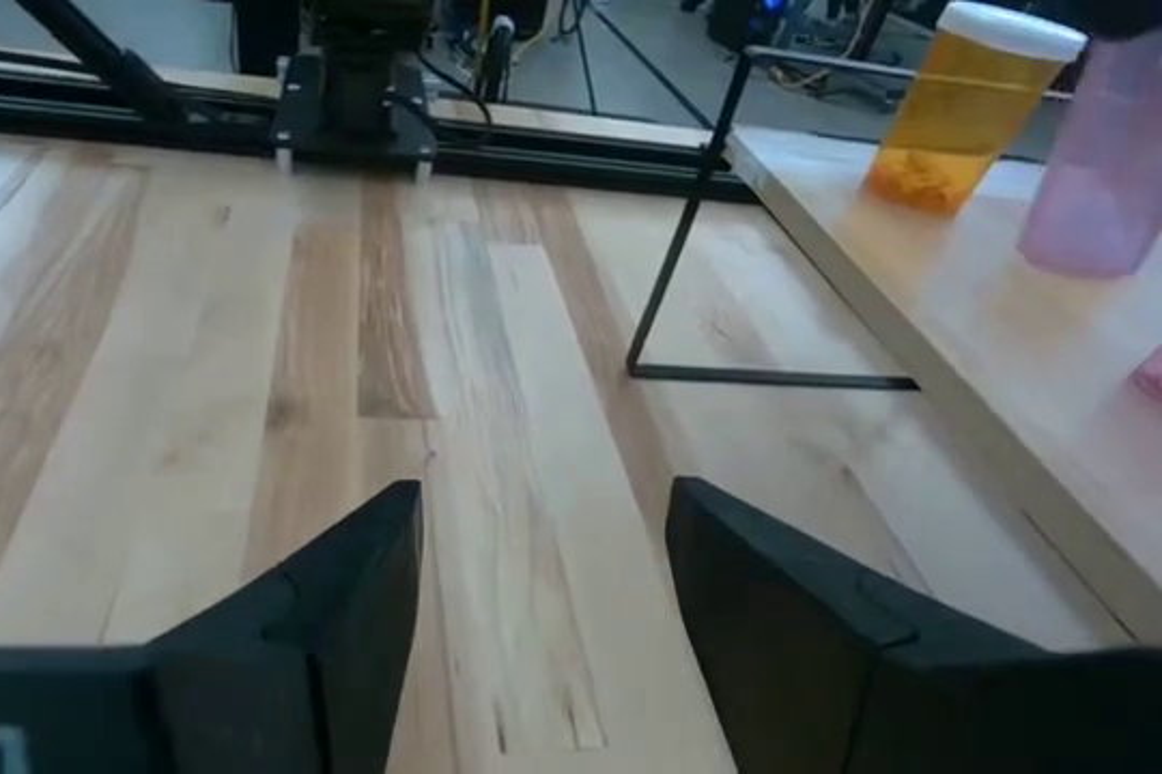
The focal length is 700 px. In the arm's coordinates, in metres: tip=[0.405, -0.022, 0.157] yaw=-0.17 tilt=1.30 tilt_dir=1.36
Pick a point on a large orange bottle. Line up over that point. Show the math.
Large orange bottle: at (958, 97)
Going straight down, the gripper lands: below the image
Error right in the image ≈ 0.157 m
Error up in the image ≈ 0.187 m
Image right, in the arm's axes = (cos(yaw), sin(yaw)) = (cos(-0.17), sin(-0.17)) = (0.986, -0.169)
Image up, in the arm's axes = (-sin(yaw), cos(yaw)) = (0.169, 0.986)
Move = error right × image right + error up × image up = 0.157 × (0.986, -0.169) + 0.187 × (0.169, 0.986) = (0.186, 0.158) m
Target = tip + move = (0.405, -0.022) + (0.186, 0.158) = (0.591, 0.136) m
Distance to move = √(0.186² + 0.158²) = 0.244 m
Lined up before the move (within 0.02 m)? 0.244 ≥ 0.02, so no
